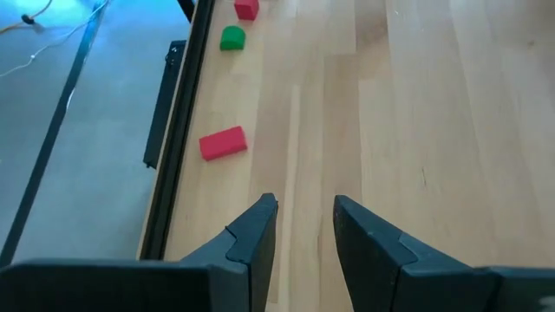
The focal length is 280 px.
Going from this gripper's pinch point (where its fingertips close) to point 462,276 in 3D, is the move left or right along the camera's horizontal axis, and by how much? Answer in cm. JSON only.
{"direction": "right", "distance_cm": 1.7}

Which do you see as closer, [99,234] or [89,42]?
[99,234]

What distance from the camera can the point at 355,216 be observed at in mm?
84

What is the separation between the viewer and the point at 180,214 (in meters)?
0.36

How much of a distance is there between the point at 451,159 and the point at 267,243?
0.34 meters

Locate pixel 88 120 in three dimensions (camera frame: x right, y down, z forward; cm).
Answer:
(-104.6, -21.1, 151.4)

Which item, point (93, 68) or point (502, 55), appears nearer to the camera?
point (502, 55)

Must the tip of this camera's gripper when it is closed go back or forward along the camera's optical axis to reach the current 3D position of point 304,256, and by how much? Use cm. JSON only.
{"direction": "forward", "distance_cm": 21.5}

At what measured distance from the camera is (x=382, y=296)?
6.5 centimetres

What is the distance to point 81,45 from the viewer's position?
1.76 meters

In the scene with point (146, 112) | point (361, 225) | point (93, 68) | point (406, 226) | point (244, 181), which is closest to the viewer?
point (361, 225)

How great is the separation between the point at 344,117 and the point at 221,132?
0.17 metres

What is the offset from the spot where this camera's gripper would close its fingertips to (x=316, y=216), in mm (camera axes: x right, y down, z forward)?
(33, 49, 229)

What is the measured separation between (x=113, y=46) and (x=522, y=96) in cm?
200.7

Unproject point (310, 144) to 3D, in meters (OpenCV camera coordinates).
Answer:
(0.041, -0.020, 0.374)

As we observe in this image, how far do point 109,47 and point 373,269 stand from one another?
6.870 ft

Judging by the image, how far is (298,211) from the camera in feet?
1.13

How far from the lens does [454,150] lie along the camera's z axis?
34.3 centimetres

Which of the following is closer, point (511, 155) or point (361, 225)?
point (361, 225)

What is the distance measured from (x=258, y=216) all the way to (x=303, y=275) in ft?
0.86

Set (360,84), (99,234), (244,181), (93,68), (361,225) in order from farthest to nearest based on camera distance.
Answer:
(93,68)
(99,234)
(360,84)
(244,181)
(361,225)

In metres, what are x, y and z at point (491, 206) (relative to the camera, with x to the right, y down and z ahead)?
(0.238, 0.053, 0.314)

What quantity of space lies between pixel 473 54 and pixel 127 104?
1.58 metres

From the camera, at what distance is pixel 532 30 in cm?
38.8

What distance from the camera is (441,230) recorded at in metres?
0.31

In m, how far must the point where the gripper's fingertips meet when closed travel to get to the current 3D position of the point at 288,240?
0.24

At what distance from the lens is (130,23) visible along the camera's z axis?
1774 mm
